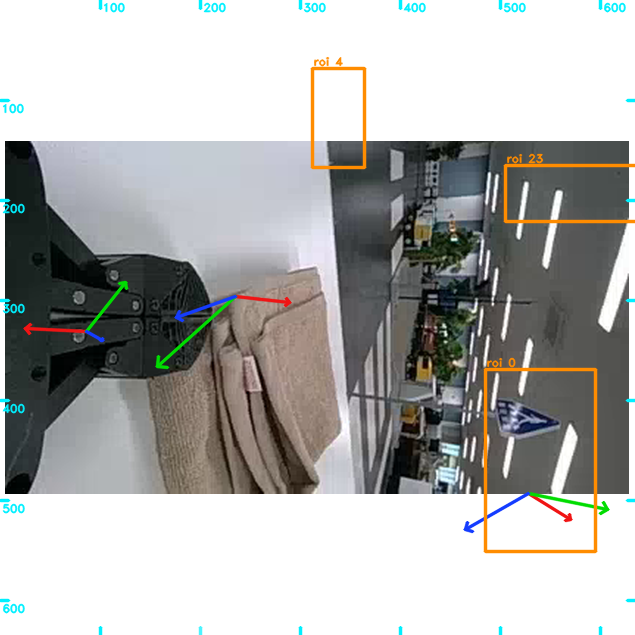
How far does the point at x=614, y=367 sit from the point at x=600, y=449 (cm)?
93

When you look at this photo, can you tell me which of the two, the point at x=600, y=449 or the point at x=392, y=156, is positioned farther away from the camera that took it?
point at x=392, y=156

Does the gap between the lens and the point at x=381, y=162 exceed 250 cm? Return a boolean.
true

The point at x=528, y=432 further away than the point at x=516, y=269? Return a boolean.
false

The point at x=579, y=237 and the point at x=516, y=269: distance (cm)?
367

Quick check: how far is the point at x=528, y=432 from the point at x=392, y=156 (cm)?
522

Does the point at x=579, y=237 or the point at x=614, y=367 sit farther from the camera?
point at x=579, y=237

